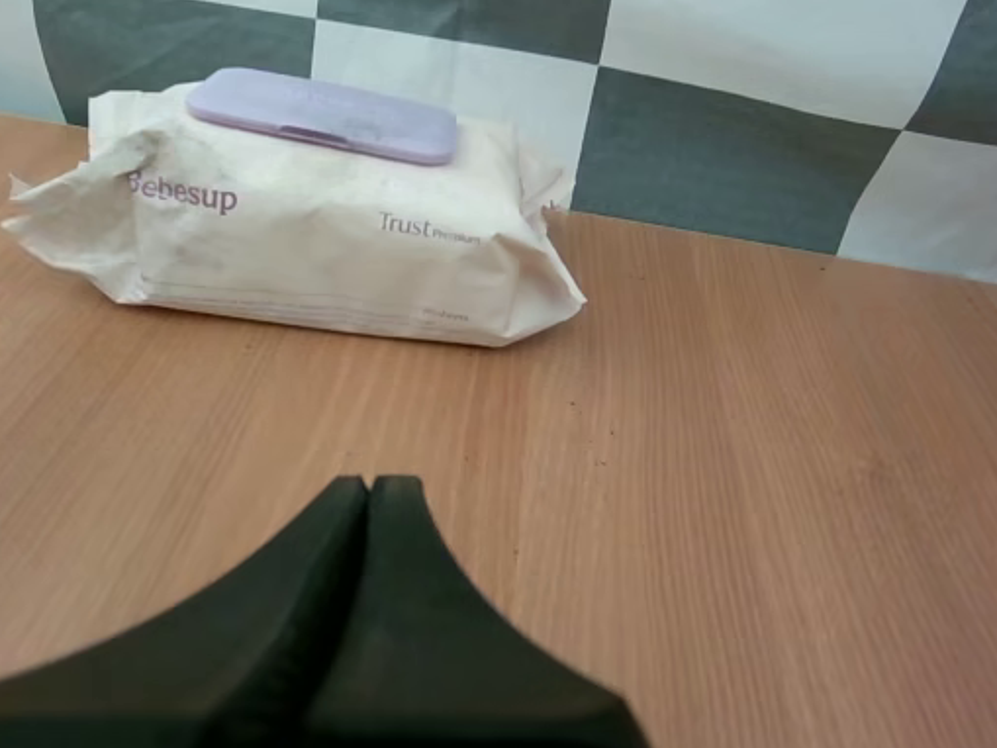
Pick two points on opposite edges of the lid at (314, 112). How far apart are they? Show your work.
Real size ≈ 11.1 cm
Edge pixels: (197, 88), (456, 141)
Size in the image = √((456 - 197)² + (141 - 88)²) = 264 px
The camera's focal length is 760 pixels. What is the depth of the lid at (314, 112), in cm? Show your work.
Depth = focal length × real size / size in the image = 760 × 11.1 / 264 = 32.0 cm
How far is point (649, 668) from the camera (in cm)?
22.3
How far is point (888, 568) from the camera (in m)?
0.26
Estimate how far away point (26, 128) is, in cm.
43.7
